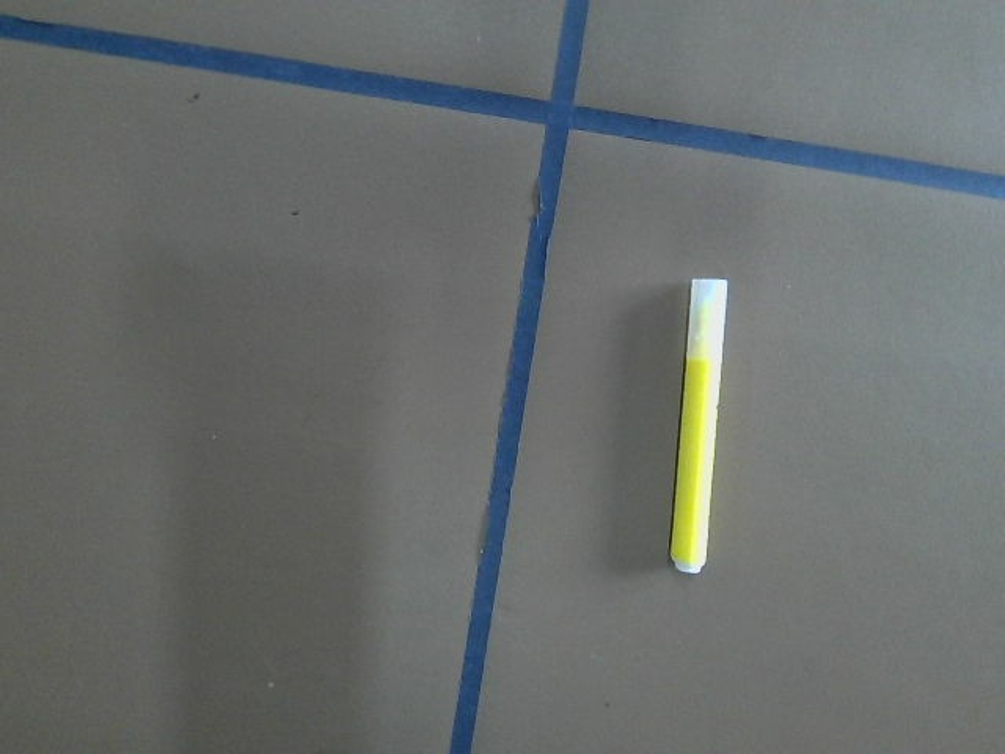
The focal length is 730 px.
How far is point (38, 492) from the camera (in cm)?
34.4
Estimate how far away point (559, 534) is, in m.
0.349
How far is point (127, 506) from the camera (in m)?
0.345
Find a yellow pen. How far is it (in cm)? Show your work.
Pixel: (707, 321)
Endpoints: (686, 572), (710, 279)
Size in the image = √((710 − 686)² + (572 − 279)²) = 294 px
Real size ≈ 13.6 cm
Distance = focal length × real size ÷ size in the image = 730 × 13.6 ÷ 294 = 33.8 cm
